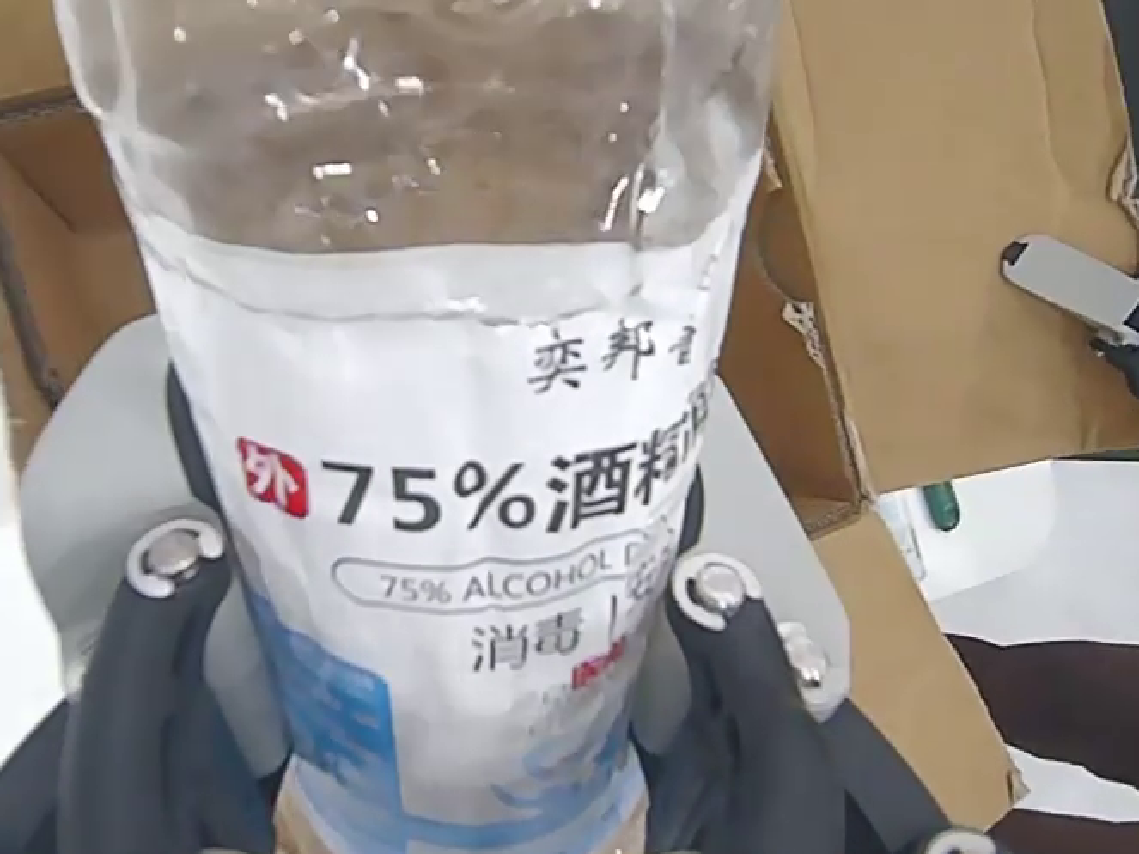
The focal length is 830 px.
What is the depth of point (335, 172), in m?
0.066
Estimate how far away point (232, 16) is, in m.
0.063
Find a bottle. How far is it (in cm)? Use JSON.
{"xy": [423, 0], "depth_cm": 6.2}
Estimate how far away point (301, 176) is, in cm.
6.6
